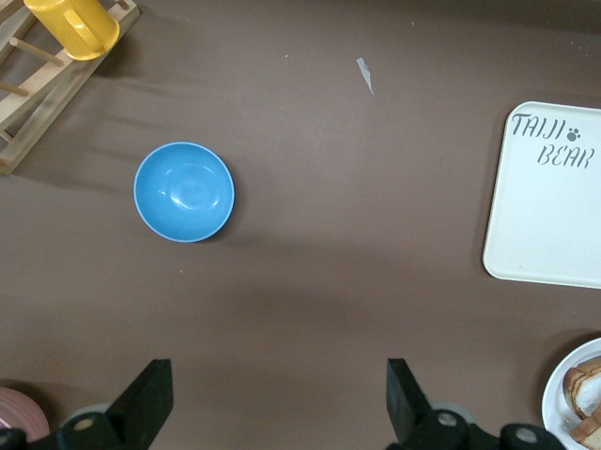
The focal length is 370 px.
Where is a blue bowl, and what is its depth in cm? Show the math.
Position in the image: (183, 190)
Edge pixels: (133, 192), (234, 192)
Apparent span = 234 - 133 = 101 px
True span ≈ 13.6 cm
Depth = focal length × true span / apparent span = 370 × 13.6 / 101 = 49.8 cm
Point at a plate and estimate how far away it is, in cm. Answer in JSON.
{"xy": [557, 392], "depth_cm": 57.6}
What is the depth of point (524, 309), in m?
0.57
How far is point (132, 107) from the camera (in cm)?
52.3
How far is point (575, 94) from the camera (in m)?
0.53
